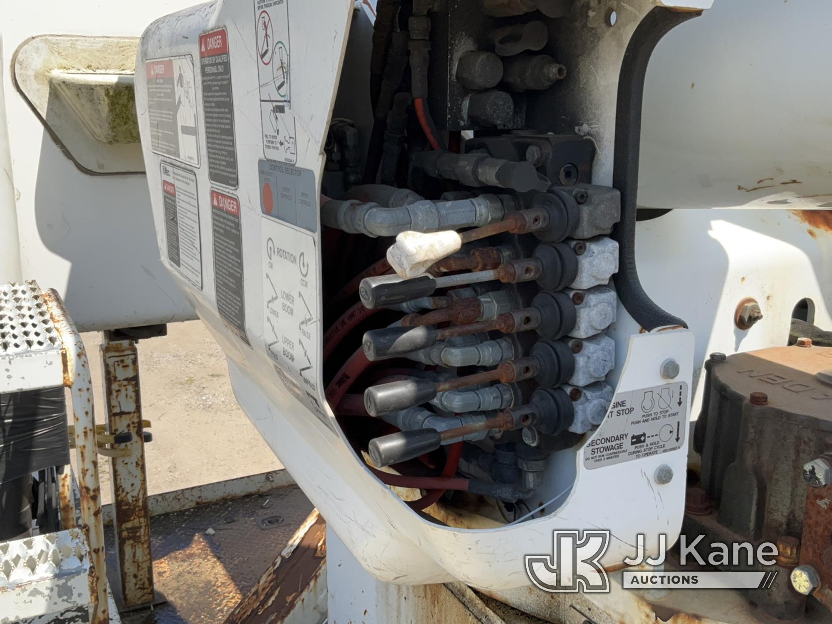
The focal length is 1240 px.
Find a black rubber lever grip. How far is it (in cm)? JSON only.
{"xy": [397, 341], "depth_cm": 115.0}
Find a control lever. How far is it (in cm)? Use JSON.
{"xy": [513, 271], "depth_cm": 117.4}
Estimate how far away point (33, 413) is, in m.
1.609
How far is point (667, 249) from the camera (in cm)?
153.7
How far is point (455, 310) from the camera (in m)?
1.203
